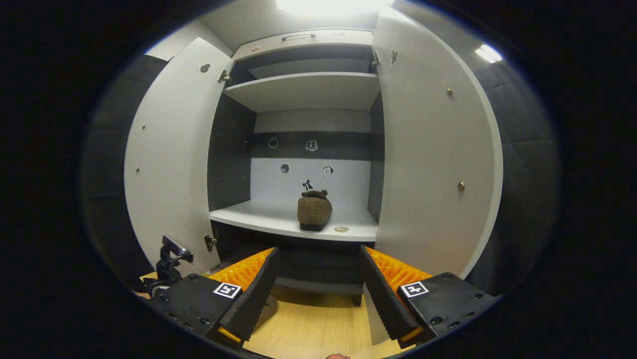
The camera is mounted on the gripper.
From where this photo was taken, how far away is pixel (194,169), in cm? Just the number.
33.1
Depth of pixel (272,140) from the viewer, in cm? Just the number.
63.9
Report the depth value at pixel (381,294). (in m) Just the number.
0.071
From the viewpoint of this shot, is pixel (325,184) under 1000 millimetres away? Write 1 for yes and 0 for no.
1
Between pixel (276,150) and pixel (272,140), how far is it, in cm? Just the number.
5.8
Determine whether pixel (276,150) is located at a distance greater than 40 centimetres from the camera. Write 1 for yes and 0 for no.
1
